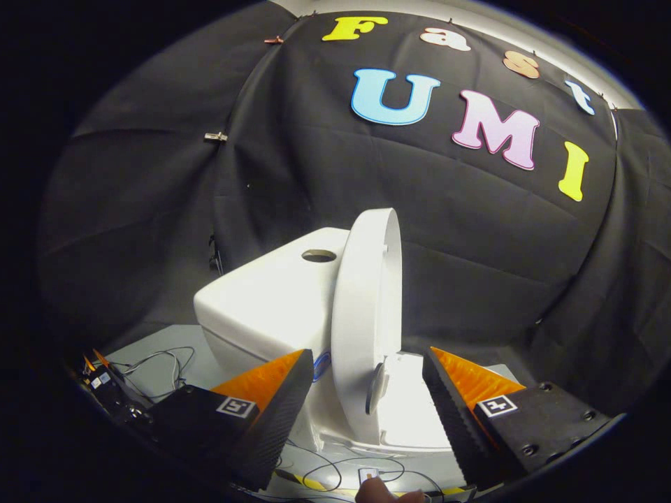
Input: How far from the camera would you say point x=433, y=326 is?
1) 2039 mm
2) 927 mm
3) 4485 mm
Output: 2
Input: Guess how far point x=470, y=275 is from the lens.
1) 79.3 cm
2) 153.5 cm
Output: 1
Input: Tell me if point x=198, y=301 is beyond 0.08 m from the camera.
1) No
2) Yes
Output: 2
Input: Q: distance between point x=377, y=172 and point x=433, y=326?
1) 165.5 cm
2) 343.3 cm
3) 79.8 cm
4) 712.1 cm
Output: 3
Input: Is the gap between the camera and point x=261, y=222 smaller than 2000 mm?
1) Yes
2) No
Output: 1
